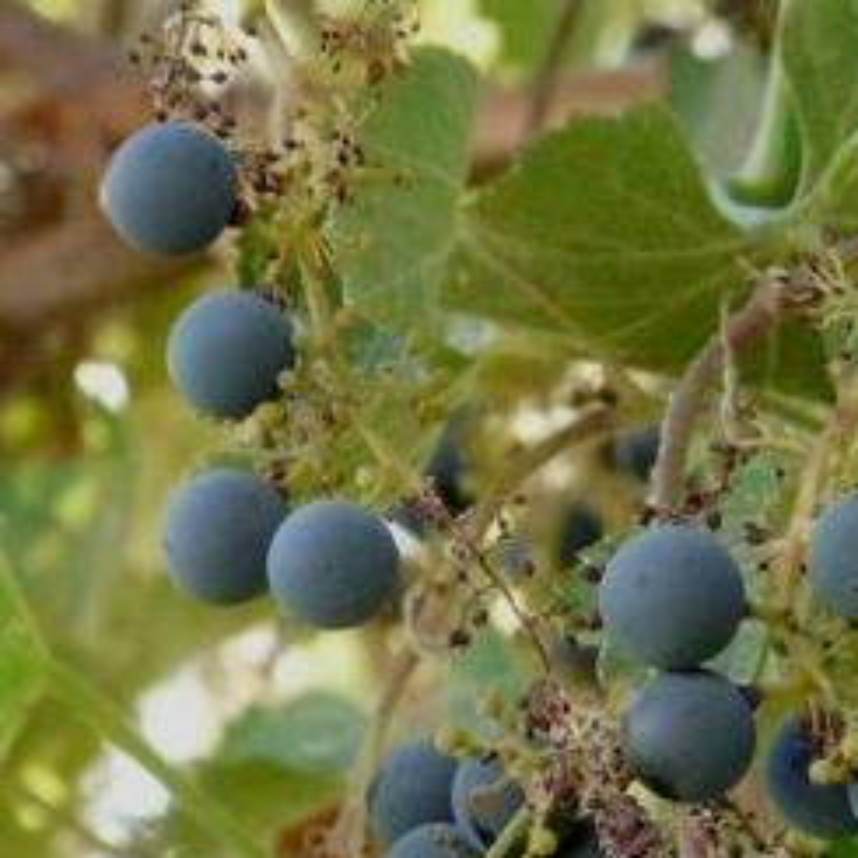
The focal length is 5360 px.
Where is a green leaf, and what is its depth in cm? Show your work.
Location: (407, 190)
Edge pixels: (379, 323), (439, 47)
Size in the image = sqrt((439 - 379)^2 + (323 - 47)^2) = 282 px
True size ≈ 3.0 cm
Distance = focal length * true size / size in the image = 5360 * 3.0 / 282 = 57.0 cm
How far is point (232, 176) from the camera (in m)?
0.507
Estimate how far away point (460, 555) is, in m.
0.490
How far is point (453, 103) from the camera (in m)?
0.571
